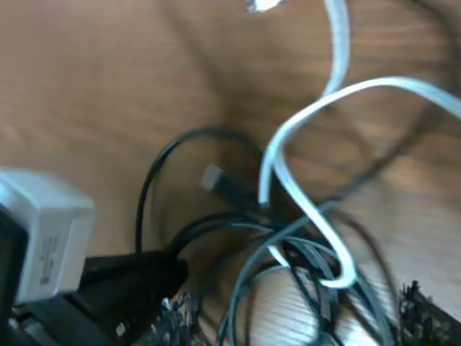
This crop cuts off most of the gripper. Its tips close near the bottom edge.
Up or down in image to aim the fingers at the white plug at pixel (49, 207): Up
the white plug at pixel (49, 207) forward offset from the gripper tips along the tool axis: 4.3cm
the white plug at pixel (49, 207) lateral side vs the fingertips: Left
